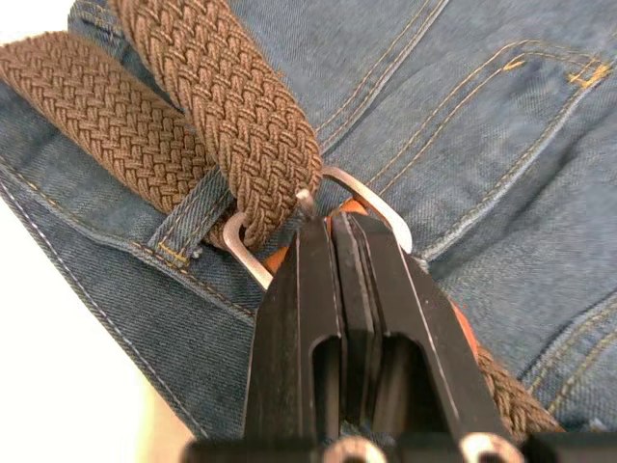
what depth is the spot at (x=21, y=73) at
Around 14.7 centimetres
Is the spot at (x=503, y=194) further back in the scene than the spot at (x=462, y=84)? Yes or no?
No
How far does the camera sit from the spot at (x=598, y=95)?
Around 14.7 centimetres
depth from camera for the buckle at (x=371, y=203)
Around 10.9 centimetres
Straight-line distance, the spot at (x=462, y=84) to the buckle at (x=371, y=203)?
Around 8.4 centimetres
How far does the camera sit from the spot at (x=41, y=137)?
Around 16.1 centimetres
